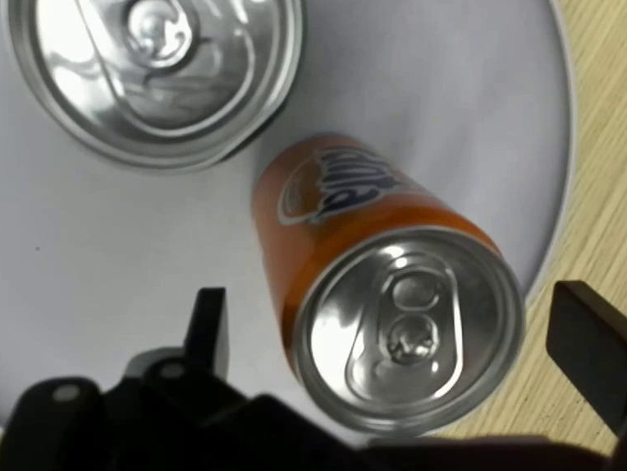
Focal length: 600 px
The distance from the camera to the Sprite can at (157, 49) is 11.0 centimetres.
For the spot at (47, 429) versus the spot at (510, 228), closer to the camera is the spot at (47, 429).
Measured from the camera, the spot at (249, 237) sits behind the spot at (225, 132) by 11.8 centimetres.
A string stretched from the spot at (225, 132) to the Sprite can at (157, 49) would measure 2.0 centimetres.
